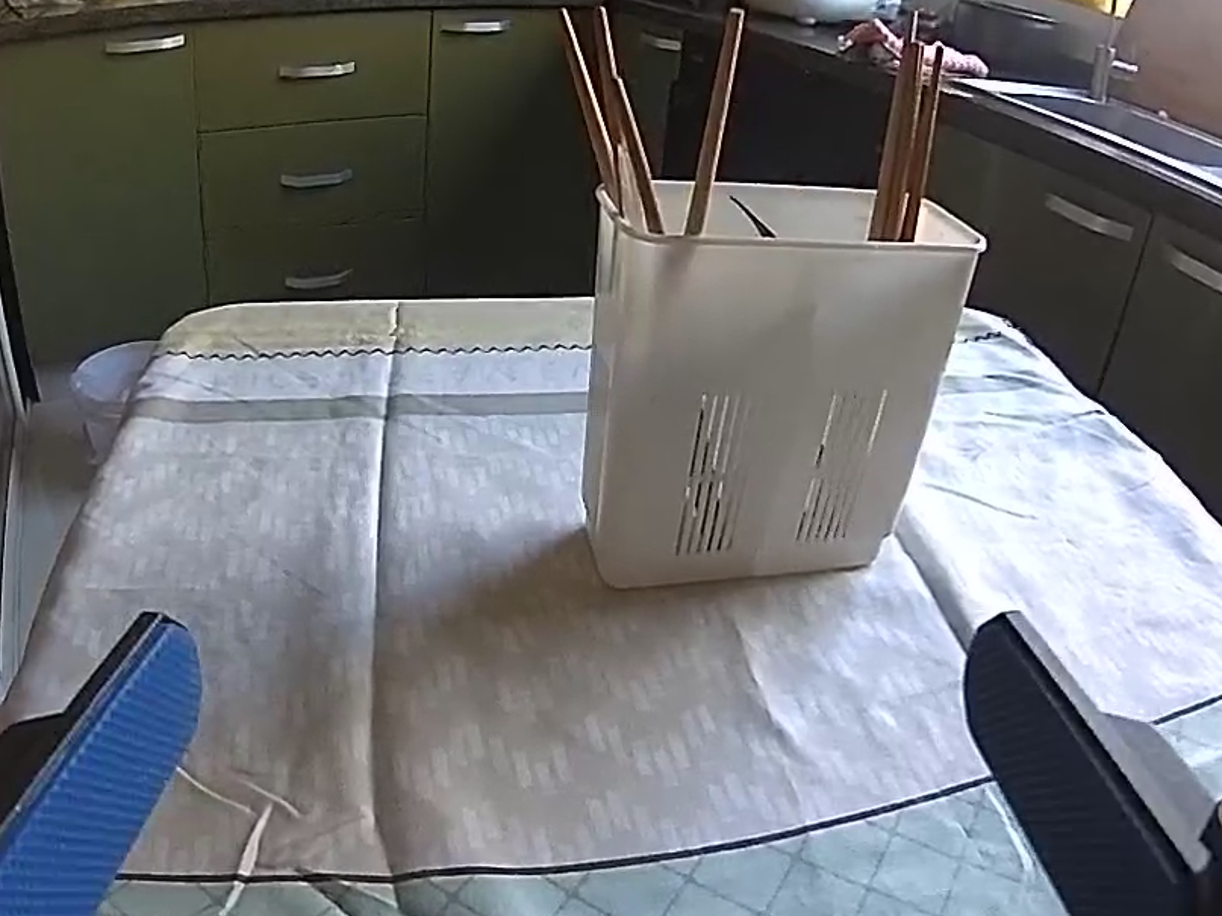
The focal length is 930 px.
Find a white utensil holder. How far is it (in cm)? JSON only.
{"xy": [759, 376], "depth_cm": 33.4}
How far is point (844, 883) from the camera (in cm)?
25.6
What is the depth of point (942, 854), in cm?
26.4
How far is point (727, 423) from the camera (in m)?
0.343
